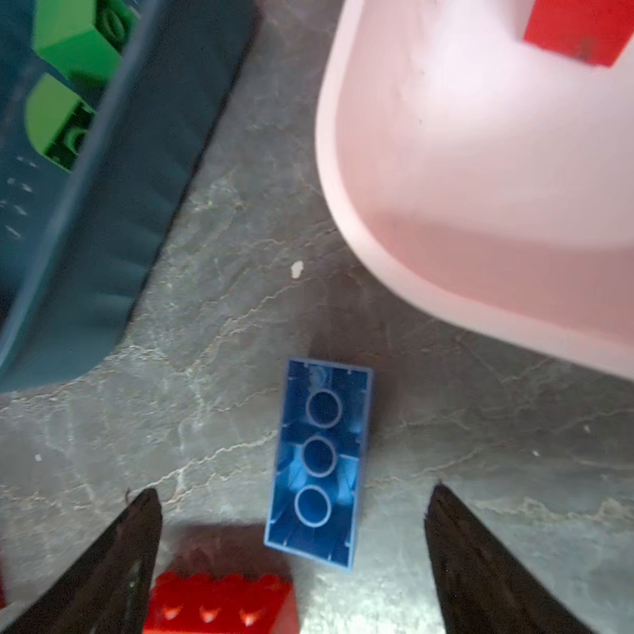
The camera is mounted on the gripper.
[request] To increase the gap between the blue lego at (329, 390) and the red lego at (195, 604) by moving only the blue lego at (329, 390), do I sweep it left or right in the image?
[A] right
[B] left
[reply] [A] right
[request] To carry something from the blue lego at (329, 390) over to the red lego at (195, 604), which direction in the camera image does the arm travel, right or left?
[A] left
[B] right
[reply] [A] left
